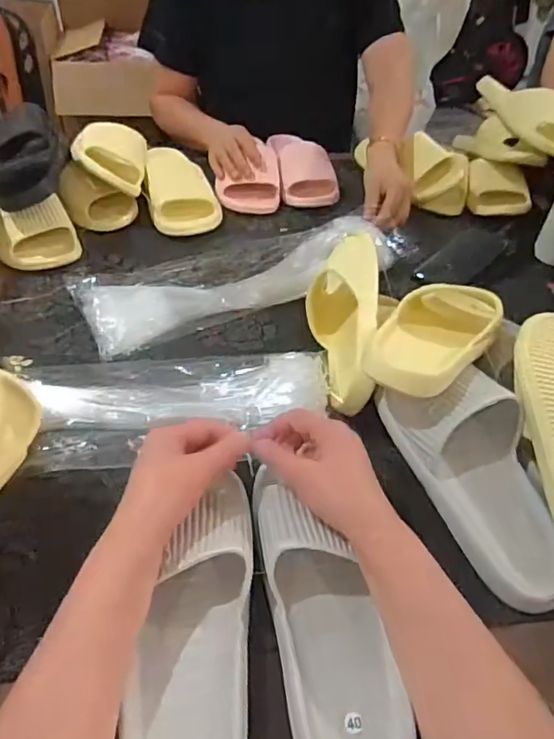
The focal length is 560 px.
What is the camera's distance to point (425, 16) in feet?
7.301

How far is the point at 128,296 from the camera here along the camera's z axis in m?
0.685

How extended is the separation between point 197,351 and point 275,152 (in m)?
0.456

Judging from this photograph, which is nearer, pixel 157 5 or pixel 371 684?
pixel 371 684

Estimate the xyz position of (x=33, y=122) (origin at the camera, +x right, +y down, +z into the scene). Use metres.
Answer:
(-0.319, -0.324, 0.724)

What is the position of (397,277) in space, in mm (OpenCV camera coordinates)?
(171, -131, 791)

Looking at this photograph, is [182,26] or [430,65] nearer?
[182,26]

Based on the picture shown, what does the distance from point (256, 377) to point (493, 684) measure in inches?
13.46

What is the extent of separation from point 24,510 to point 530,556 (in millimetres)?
437

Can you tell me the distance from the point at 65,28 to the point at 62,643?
262.1 centimetres

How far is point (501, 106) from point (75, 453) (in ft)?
2.940

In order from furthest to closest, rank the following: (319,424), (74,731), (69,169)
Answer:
(69,169) > (319,424) > (74,731)

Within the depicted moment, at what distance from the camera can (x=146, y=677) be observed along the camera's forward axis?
39.4cm

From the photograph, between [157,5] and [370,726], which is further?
[157,5]

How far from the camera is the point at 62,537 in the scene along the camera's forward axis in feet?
1.580

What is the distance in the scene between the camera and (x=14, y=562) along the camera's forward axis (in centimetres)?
45.6

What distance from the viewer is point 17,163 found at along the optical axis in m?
0.675

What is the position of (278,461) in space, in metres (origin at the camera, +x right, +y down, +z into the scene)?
(0.001, 0.077, 0.463)

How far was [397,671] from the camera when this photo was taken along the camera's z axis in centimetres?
40.2

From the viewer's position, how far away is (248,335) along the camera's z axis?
2.263 feet

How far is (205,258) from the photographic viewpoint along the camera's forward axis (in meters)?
0.790

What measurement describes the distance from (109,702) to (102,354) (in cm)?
36.6

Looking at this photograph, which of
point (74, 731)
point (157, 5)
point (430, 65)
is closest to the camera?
point (74, 731)
